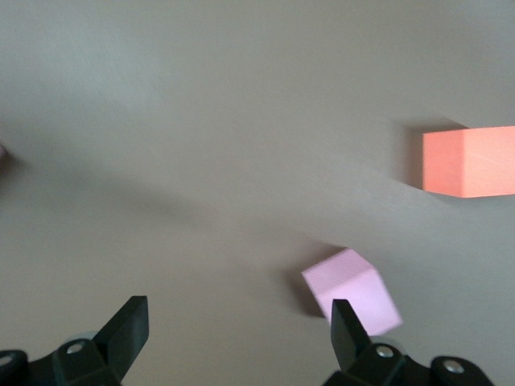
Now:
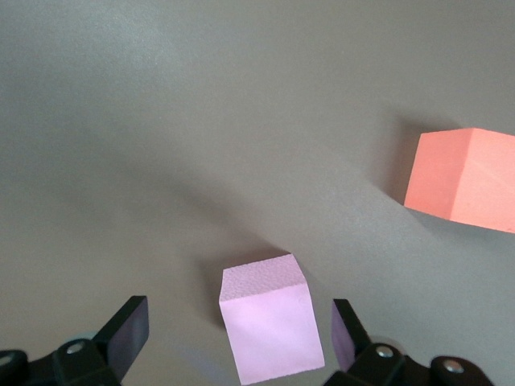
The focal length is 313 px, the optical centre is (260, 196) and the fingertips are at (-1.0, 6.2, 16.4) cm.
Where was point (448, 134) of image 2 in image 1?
[445, 134]
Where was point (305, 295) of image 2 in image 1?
[375, 277]
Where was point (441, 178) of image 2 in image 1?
[448, 167]
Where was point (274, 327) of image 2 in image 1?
[363, 305]
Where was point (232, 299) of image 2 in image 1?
[323, 292]
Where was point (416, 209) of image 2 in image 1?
[434, 192]
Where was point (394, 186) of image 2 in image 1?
[413, 178]
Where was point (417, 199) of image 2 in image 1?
[433, 185]
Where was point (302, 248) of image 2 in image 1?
[356, 242]
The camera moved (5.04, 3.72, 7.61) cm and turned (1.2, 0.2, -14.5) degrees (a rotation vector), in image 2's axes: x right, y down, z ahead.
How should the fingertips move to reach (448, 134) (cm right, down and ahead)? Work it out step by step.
In image 1: (445, 134)
Lens distortion: small
With the camera's turn undone = (445, 134) rotated by (-1.2, -0.2, 14.5) degrees = (452, 189)
Disparity in y = 189 - 134 = 55 px
Pixels from centre = 189 - 196 = -7 px
Depth = (focal length * move down - pixels from centre * move ahead) / disparity = (313 * 3.72 - (-7) * 7.61) / 55 = (1164.36 - (-53.27)) / 55 = 1217.63 / 55 = 22.1 cm
Right of the camera: about 13.5 cm
Down from the camera: about -4.4 cm
From the fingertips = (right, down, depth) - fingertips = (13.5, -4.4, 22.1) - (-1.0, 6.2, 16.4) = (14.5, -10.6, 5.7) cm
Would closing now pinch that exact spot? no
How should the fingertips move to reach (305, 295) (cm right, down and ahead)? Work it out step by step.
In image 1: (375, 277)
Lens distortion: small
With the camera's turn undone = (375, 277) rotated by (-1.2, -0.2, 14.5) degrees = (350, 310)
Disparity in x = 350 - 305 = 45 px
Pixels from centre = 350 - 260 = 90 px
Depth = (focal length * move right - pixels from centre * move ahead) / disparity = (313 * 5.04 - 90 * 7.61) / 45 = (1577.52 - 684.9) / 45 = 892.62 / 45 = 19.8 cm
Right of the camera = (x - centre x) * depth / focal length = (305 - 260) * 19.8 / 313 = 2.8 cm
Down from the camera = (y - centre y) * depth / focal length = (295 - 196) * 19.8 / 313 = 6.3 cm
From the fingertips = (right, down, depth) - fingertips = (2.8, 6.3, 19.8) - (-1.0, 6.2, 16.4) = (3.8, 0.1, 3.4) cm
Would closing now pinch that exact spot? no
